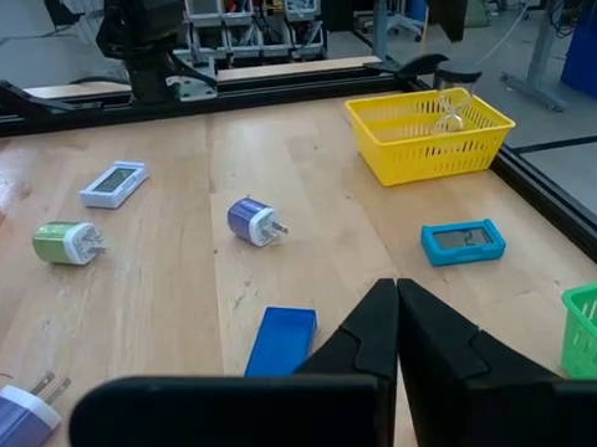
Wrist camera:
**Question:** Nearest to the fingers out of the basket at pixel x=409, y=154 and the blue block at pixel x=282, y=345?
**Answer:** The blue block.

